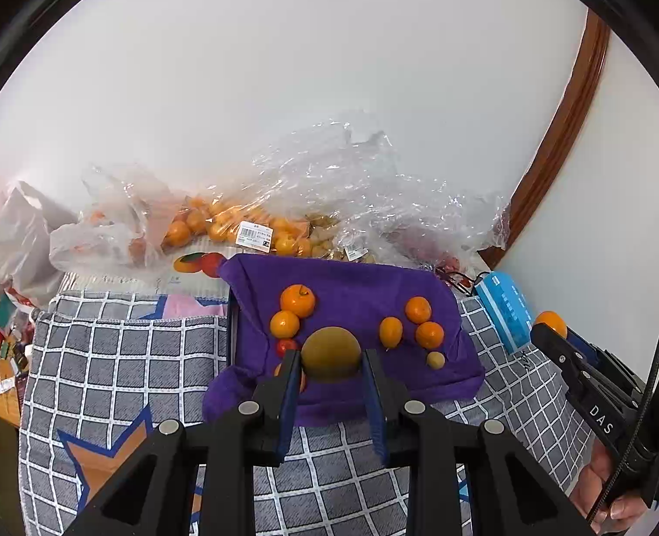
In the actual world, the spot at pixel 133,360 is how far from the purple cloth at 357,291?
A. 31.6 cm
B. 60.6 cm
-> A
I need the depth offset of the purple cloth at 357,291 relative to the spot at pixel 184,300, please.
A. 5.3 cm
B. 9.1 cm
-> B
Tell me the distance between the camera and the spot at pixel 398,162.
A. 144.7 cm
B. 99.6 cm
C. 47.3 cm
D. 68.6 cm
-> C
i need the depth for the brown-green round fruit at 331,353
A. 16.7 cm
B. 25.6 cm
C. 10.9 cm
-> C
